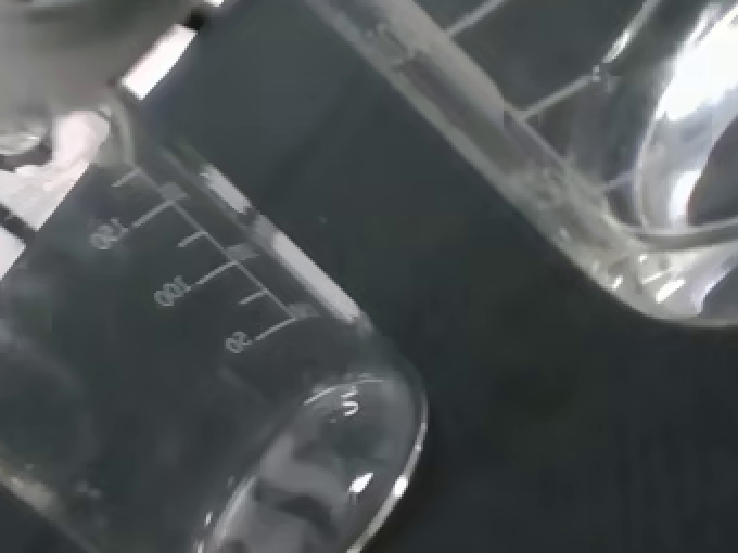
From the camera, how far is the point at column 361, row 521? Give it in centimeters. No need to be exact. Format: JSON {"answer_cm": 22}
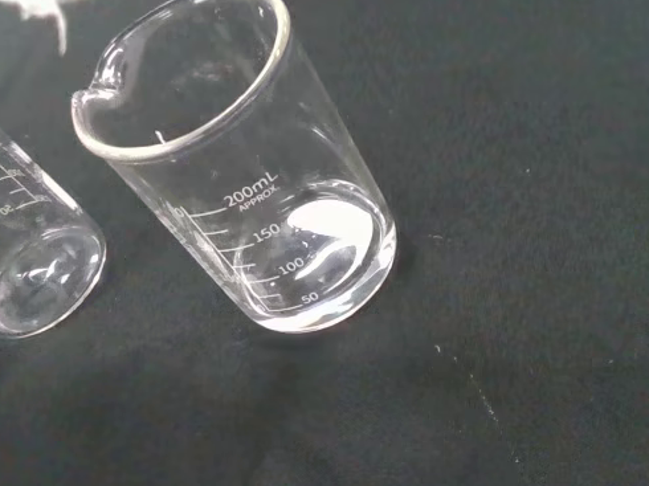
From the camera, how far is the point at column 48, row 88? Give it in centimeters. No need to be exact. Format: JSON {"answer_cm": 45}
